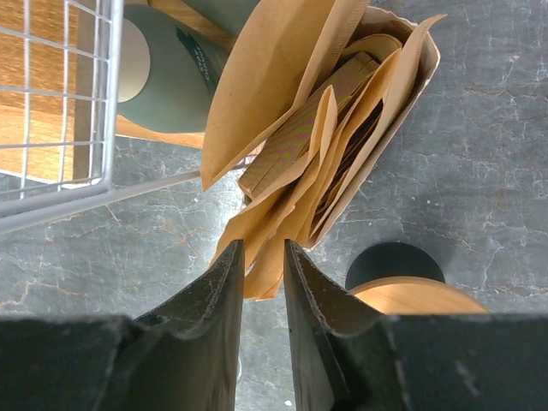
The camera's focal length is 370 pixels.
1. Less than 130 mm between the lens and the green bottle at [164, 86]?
no
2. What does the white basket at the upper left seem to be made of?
White-coated metal wire
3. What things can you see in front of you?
I can see a white wire basket, grey-green containers, a bundle of brown paper or card pieces in a holder, and a dark object with a round wooden part, on a grey surface.
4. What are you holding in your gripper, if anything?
Nothing that I can clearly see
